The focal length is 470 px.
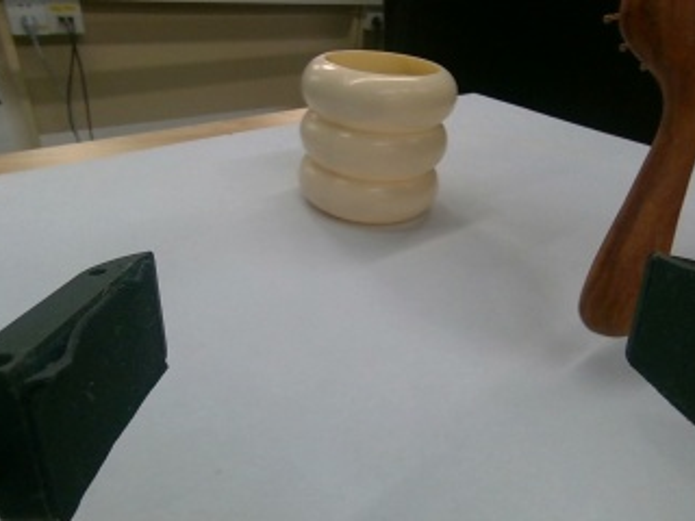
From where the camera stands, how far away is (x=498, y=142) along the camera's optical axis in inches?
20.00

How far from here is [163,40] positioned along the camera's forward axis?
1.418 metres

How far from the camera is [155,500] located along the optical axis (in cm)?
16.1

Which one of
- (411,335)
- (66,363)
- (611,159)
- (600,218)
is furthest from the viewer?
(611,159)

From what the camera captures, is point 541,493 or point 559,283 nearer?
point 541,493

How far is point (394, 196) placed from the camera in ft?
1.035

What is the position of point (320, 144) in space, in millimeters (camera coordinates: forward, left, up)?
(312, 18, 77)

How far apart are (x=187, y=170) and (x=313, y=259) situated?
6.53 inches

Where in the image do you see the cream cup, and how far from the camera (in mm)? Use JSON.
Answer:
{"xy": [378, 135], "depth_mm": 297}

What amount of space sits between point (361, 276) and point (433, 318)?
0.167ft

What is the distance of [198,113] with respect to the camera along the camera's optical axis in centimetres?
157.1

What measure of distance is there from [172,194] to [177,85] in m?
1.319

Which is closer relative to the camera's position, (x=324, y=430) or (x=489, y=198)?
(x=324, y=430)

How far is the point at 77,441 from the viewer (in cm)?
6.4

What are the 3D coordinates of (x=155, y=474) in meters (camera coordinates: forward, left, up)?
(0.169, 0.069, -0.077)

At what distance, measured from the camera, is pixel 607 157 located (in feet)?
1.600

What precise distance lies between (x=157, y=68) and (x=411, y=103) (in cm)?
140.8

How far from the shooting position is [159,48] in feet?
4.663
